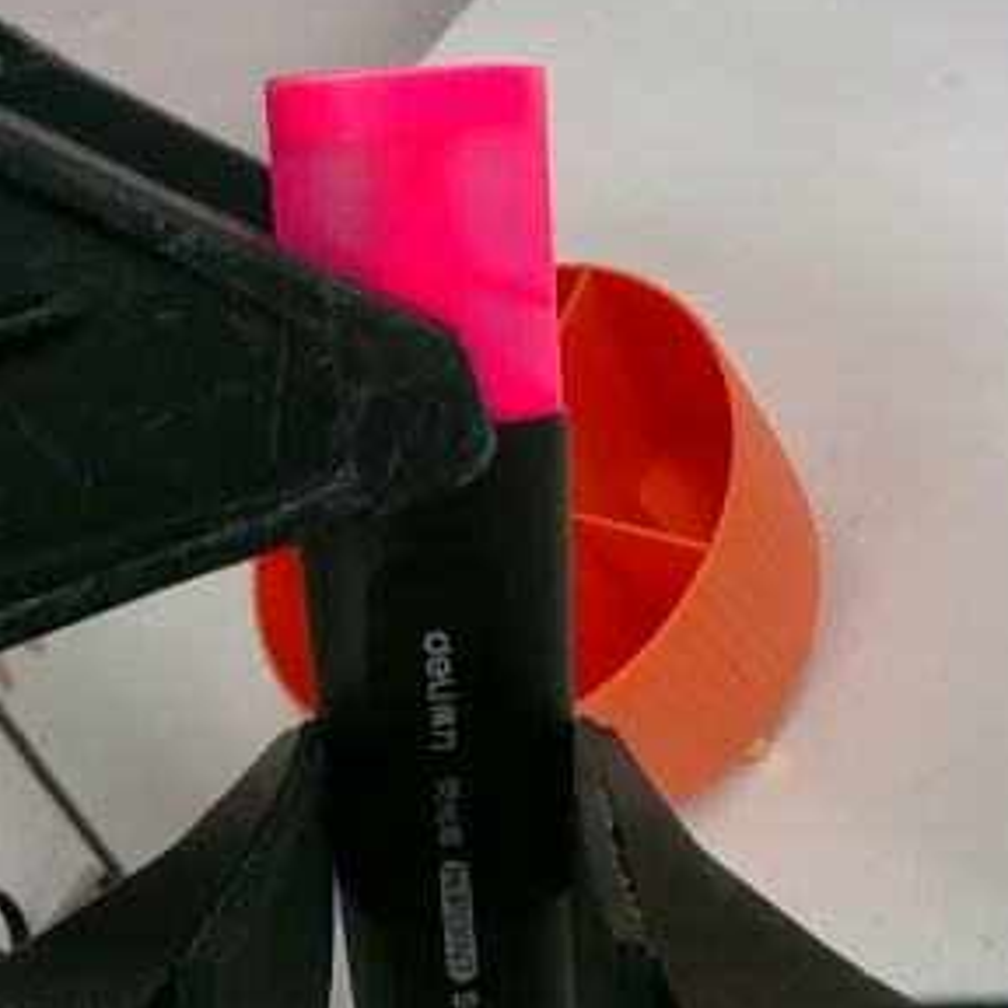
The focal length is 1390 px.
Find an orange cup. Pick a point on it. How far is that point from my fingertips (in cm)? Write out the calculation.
Where the fingertips would meet: at (457, 759), depth: about 14.9 cm
Orange cup: at (684, 603), depth: about 32.0 cm
Ahead = object depth - fingertip depth = 32.0 - 14.9 = 17.1 cm
Right of the fingertips: about 4.6 cm
Down from the fingertips: about -1.4 cm
Straight-line distance = sqrt(ahead^2 + right^2 + down^2) = sqrt(17.1^2 + 4.6^2 + (-1.4)^2) = 17.8 cm
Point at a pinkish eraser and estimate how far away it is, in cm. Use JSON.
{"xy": [411, 169], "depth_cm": 12.2}
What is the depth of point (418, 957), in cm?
14.1
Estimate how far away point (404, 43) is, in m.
0.648
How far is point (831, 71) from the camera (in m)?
0.499
